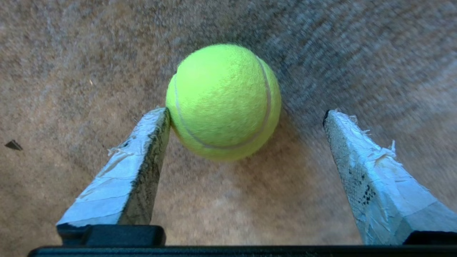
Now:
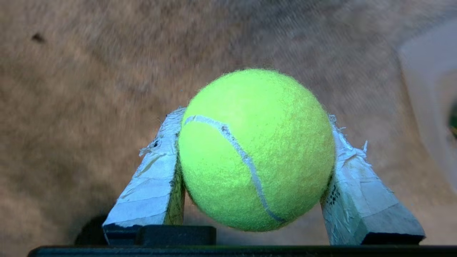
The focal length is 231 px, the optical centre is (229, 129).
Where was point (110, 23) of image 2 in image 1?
[92, 131]
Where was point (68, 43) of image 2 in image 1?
[46, 150]
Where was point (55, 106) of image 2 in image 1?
[34, 212]
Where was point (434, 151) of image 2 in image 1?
out of view
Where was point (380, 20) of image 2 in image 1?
out of view
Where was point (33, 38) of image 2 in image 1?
[7, 144]
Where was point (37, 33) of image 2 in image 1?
[11, 140]
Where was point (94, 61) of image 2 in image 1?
[76, 170]
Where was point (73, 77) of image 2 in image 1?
[53, 185]
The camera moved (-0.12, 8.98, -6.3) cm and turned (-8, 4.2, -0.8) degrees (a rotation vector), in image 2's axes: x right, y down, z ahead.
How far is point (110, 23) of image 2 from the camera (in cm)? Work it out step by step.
Match in image 1: (92, 131)
Lens distortion: small
Corrected for the turn = (92, 131) rotated by (8, -4.2, 0.8) degrees = (67, 96)
Shift in y = 96 − 23 = 73 px
Pixels from centre = 96 − 129 = -33 px
Depth = (focal length × move down − pixels from centre × move ahead) ÷ shift = (231 × 8.98 − (-33) × (-6.3)) ÷ 73 = (2074.38 − 207.9) ÷ 73 = 1866.48 ÷ 73 = 25.6 cm
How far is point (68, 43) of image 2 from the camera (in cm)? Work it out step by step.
Match in image 1: (46, 150)
Lens distortion: small
Corrected for the turn = (46, 150) rotated by (8, -4.2, 0.8) degrees = (17, 115)
Shift in y = 115 − 43 = 72 px
Pixels from centre = 115 − 129 = -14 px
Depth = (focal length × move down − pixels from centre × move ahead) ÷ shift = (231 × 8.98 − (-14) × (-6.3)) ÷ 72 = (2074.38 − 88.2) ÷ 72 = 1986.18 ÷ 72 = 27.6 cm
